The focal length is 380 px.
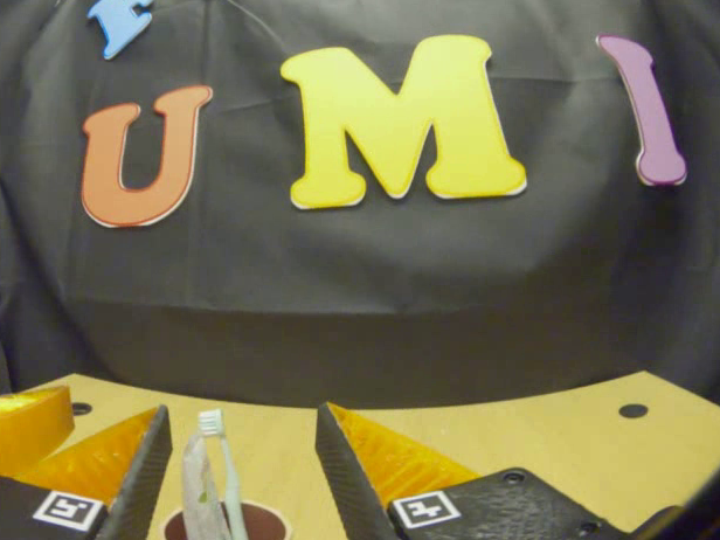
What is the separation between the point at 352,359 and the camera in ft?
1.798

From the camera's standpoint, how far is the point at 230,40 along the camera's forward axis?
24.52 inches

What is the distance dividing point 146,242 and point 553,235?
687 mm

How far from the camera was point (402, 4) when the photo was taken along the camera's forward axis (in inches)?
22.00

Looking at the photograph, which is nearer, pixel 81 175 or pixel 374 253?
pixel 374 253

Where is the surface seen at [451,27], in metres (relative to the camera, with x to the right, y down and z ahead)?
(0.212, -0.483, 0.540)

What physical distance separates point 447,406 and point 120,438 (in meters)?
0.539

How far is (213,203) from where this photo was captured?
597 mm

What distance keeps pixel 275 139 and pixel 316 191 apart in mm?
133

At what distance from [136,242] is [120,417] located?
369mm

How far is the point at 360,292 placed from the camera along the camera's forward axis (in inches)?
21.52

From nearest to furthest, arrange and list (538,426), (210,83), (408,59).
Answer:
(538,426)
(408,59)
(210,83)

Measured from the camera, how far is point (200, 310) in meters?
0.567

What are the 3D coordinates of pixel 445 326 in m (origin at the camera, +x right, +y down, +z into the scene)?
(0.129, 0.092, 0.535)

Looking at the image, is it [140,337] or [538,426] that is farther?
[140,337]

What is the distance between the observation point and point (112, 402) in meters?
0.488

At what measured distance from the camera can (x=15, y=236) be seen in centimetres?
64.1

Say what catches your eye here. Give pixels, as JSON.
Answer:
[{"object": "toothpaste", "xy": [201, 507]}, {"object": "wooden counter", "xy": [548, 449]}]
